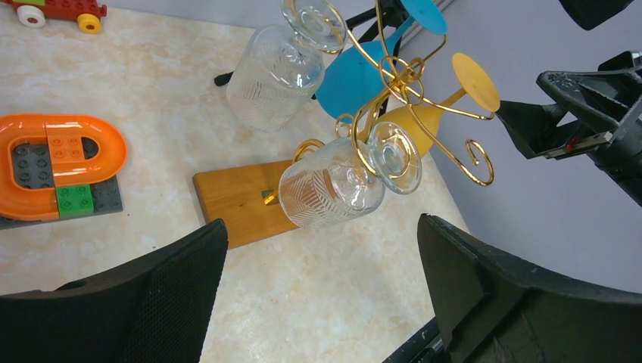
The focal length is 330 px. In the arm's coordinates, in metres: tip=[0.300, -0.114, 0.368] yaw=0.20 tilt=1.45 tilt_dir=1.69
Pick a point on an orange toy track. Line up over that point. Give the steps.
Orange toy track: at (27, 204)
Spot straight below the gripper: (172, 322)
Error right in the picture ≈ -0.177 m
Error up in the picture ≈ 0.099 m
Picture right, in the arm's axes = (cos(yaw), sin(yaw)) = (cos(0.20), sin(0.20)) = (0.980, 0.199)
Picture up, in the arm's axes = (-sin(yaw), cos(yaw)) = (-0.199, 0.980)
Move = error right · picture right + error up · picture up = -0.177 · (0.980, 0.199) + 0.099 · (-0.199, 0.980) = (-0.193, 0.062) m
New position = tip + move = (0.300, -0.114) + (-0.193, 0.062) = (0.107, -0.052) m
Distance to move = √((-0.193)² + 0.062²) = 0.203 m
Lined up to begin with (within 0.02 m)? 0.203 ≥ 0.02, so no
